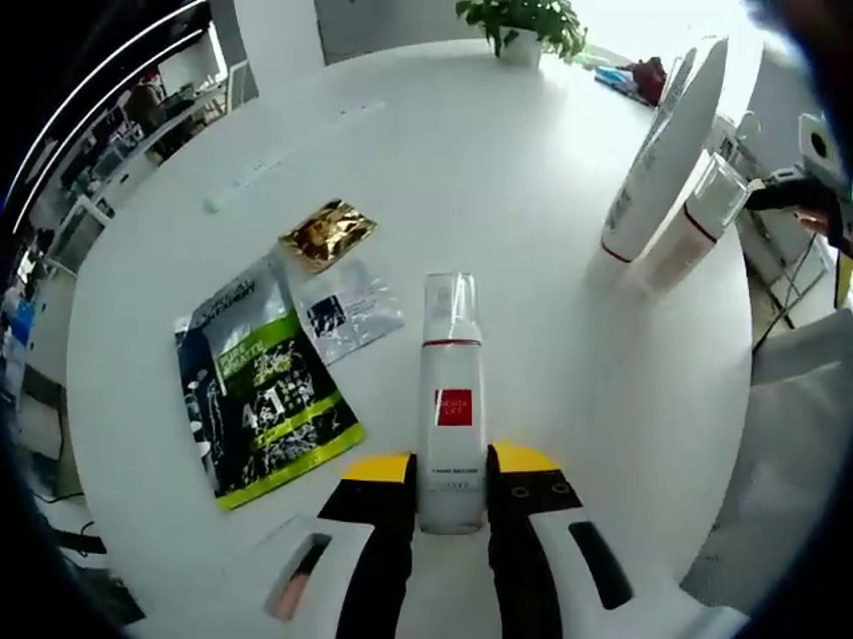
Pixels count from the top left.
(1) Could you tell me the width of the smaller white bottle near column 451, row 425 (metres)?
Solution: 0.024 m
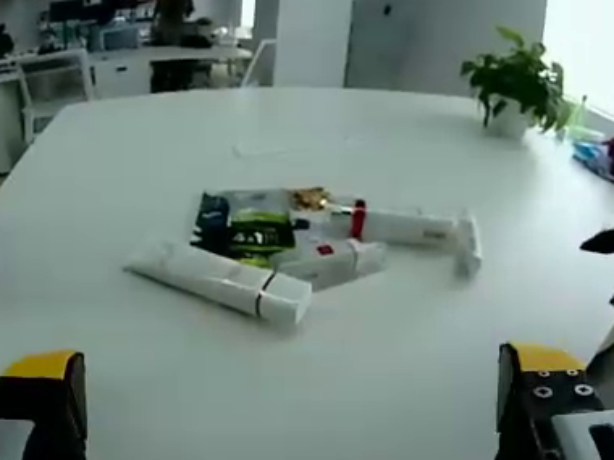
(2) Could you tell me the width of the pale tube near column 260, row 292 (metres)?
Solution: 0.040 m
